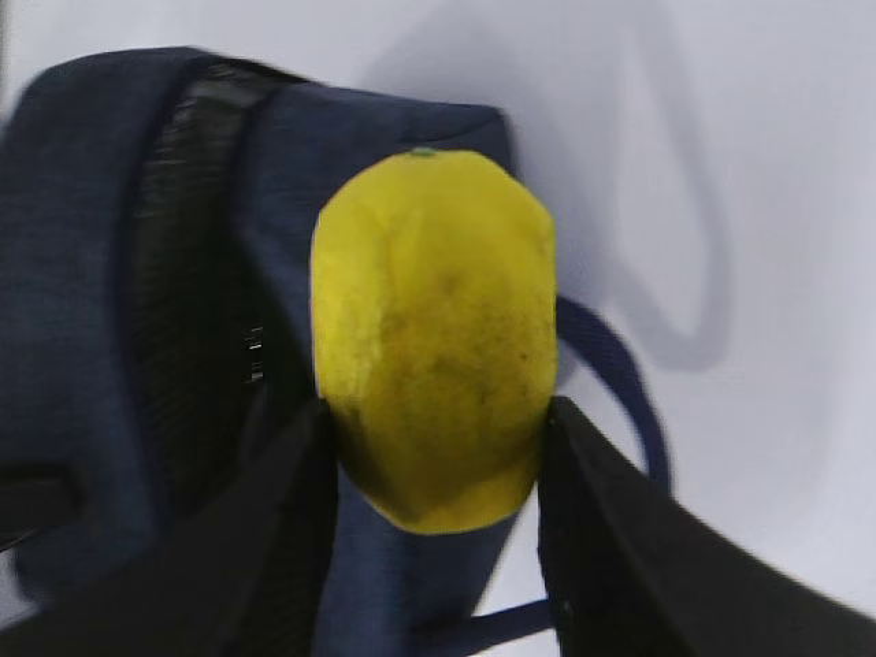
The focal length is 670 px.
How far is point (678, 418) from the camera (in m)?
0.32
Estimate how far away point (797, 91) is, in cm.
28.0
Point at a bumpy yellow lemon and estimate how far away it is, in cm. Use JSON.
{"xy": [433, 267], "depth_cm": 10.5}
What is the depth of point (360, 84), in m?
0.39
